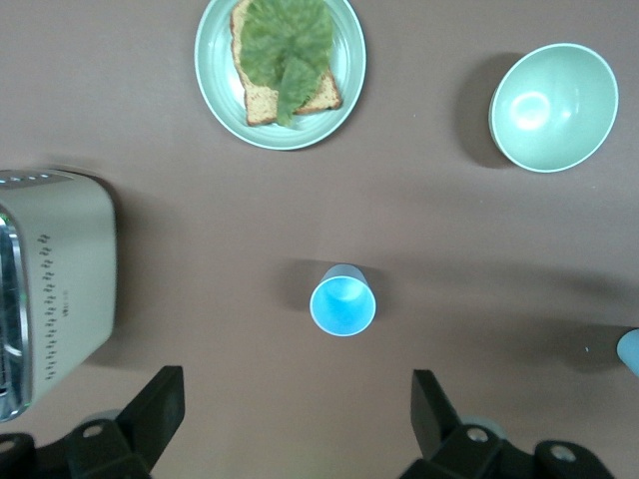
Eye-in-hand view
Q1. Exercise: find the lateral displacement from the fingertips to the toaster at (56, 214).
A1. Left by 27.3 cm

Q2. End effector frame, image vertical: up or down toward the toaster?
A2. Up

Q3. Align with the cup at (342, 299): left or right?
A3. Right

Q4. In the approach direction, what's the distance between the fingertips and the toaster?
A4. 25.0 cm

